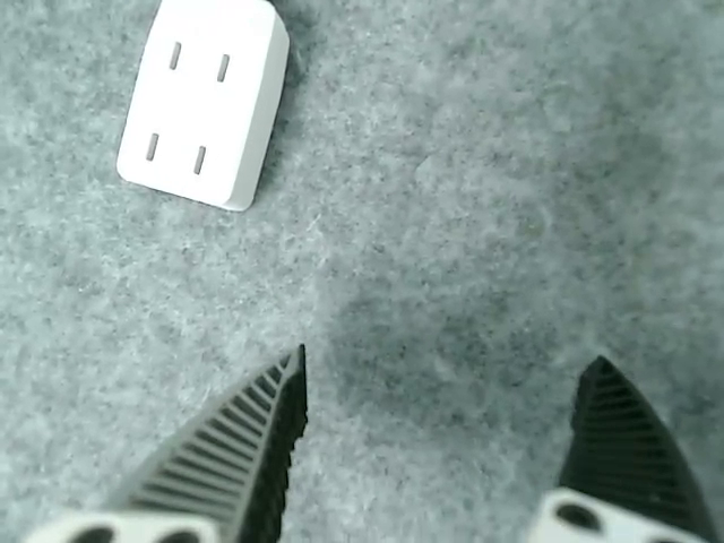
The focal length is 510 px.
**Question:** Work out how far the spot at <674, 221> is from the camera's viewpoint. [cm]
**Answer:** 13.7 centimetres.

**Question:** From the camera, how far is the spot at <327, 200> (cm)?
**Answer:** 14.9 centimetres.

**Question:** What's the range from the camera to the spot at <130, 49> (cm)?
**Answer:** 15.3 centimetres.

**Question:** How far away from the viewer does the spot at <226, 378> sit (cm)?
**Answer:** 16.2 centimetres.

